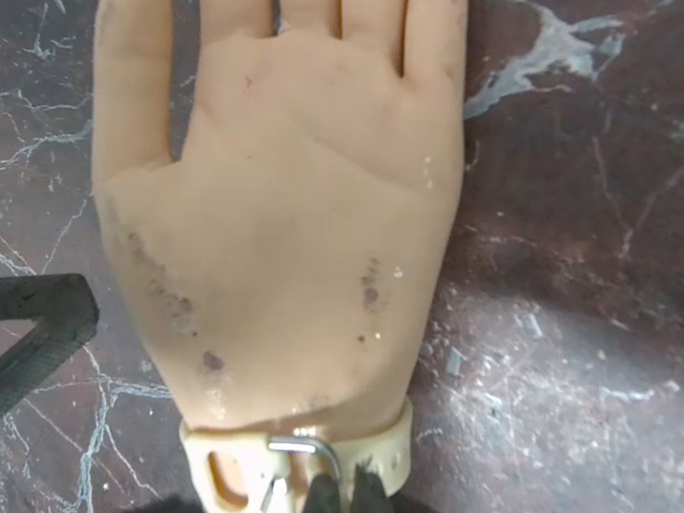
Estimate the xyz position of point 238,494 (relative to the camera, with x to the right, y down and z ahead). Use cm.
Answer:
(-2.3, 4.9, 12.4)

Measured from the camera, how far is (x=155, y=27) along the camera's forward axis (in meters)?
0.121

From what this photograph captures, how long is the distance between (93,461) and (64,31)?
0.172m

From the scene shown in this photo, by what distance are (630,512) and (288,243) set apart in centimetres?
10.0

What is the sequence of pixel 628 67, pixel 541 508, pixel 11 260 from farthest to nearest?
1. pixel 11 260
2. pixel 541 508
3. pixel 628 67

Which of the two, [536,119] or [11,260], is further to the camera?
[11,260]

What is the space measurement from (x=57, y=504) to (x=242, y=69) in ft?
0.795

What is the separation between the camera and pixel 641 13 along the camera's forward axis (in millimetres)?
106

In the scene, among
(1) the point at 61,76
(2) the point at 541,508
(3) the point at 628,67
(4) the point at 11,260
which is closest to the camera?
(3) the point at 628,67

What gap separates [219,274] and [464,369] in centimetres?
7.0

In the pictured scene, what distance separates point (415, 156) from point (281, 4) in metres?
0.049

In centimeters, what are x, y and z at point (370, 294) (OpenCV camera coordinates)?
(0.6, 0.7, 11.6)

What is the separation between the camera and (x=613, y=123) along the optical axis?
114mm

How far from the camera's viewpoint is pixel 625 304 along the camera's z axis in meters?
0.121

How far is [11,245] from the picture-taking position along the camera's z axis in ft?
0.805

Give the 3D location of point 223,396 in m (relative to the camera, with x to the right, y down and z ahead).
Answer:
(-0.026, 0.028, 0.120)

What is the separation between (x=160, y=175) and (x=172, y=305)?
0.028m

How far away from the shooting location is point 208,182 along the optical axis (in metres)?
0.119

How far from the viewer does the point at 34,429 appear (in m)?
0.267

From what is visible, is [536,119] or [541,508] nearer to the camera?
[536,119]

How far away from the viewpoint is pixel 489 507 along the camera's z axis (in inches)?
5.94

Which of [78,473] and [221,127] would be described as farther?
[78,473]

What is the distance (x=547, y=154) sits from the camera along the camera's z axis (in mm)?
122
